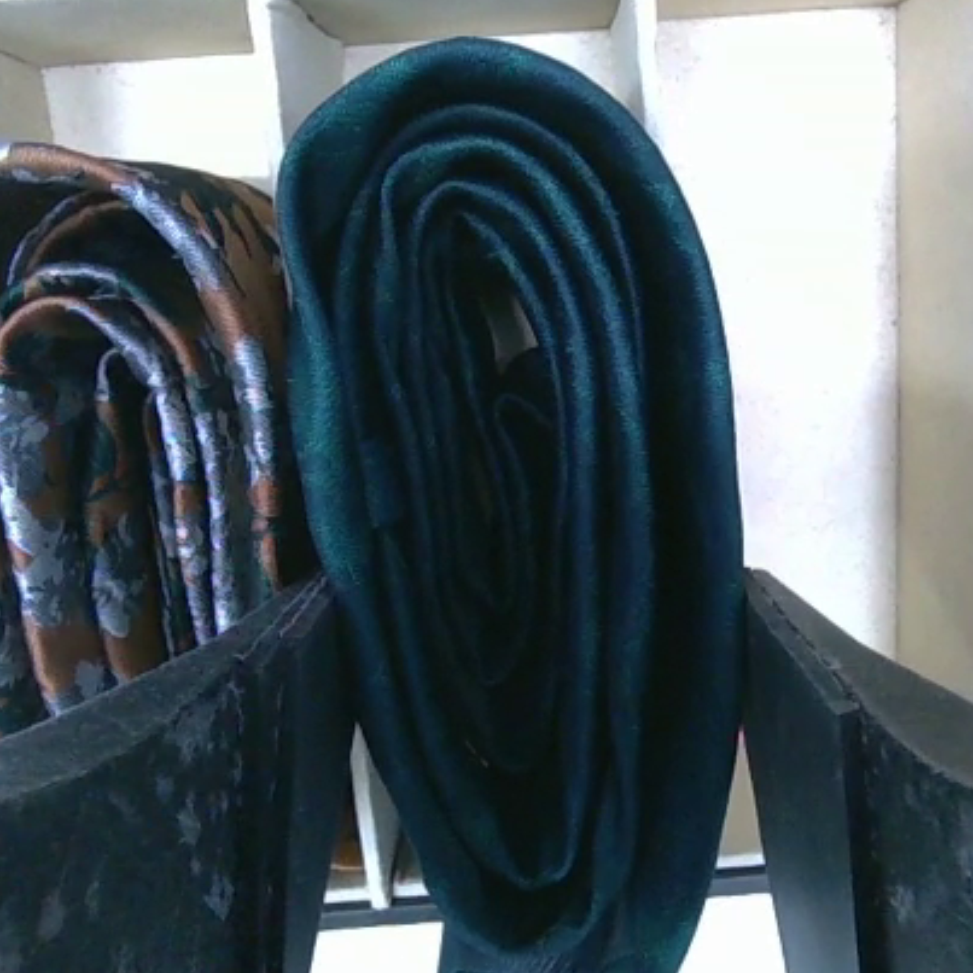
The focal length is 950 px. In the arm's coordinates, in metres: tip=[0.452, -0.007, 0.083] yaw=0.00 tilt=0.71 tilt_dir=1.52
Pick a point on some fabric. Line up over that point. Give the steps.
Fabric: pixel (510, 387)
Where the gripper would land: (542, 591)
Error right in the image ≈ -0.005 m
Error up in the image ≈ 0.030 m
Image right, in the arm's axes = (cos(yaw), sin(yaw)) = (cos(0.00), sin(0.00)) = (1.000, 0.000)
Image up, in the arm's axes = (-sin(yaw), cos(yaw)) = (0.000, 1.000)
Move = error right × image right + error up × image up = -0.005 × (1.000, 0.000) + 0.030 × (0.000, 1.000) = (-0.005, 0.030) m
Goal = tip + move = (0.452, -0.007) + (-0.005, 0.030) = (0.447, 0.023) m
Distance to move = √((-0.005)² + 0.030²) = 0.030 m
Lined up already (within 0.02 m)? 0.030 ≥ 0.02, so no
